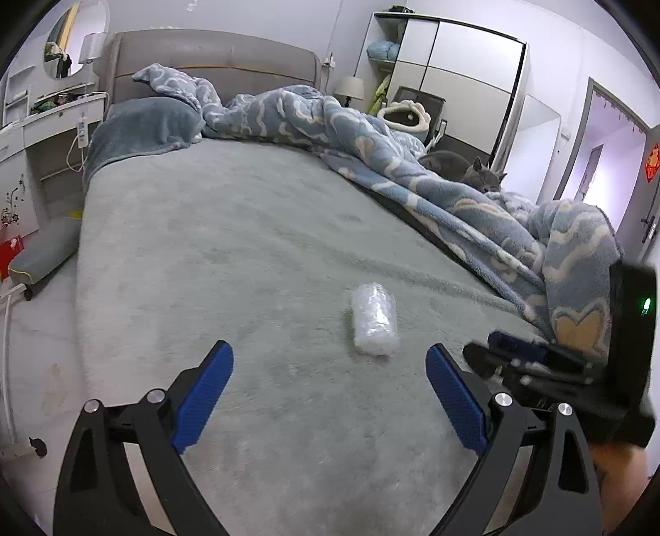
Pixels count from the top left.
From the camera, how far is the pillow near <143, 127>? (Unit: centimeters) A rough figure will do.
54

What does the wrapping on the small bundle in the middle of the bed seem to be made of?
It seems to be made of clear plastic.

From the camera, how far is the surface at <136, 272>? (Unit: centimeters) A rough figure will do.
21

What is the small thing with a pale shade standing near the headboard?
It is a lamp.

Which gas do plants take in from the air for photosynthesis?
Plants take in carbon dioxide for photosynthesis.

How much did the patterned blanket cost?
I can't tell its price from what I see.

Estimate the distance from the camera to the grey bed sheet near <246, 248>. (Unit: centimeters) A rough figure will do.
28

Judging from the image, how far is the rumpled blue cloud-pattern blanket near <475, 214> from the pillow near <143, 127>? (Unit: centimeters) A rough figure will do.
91

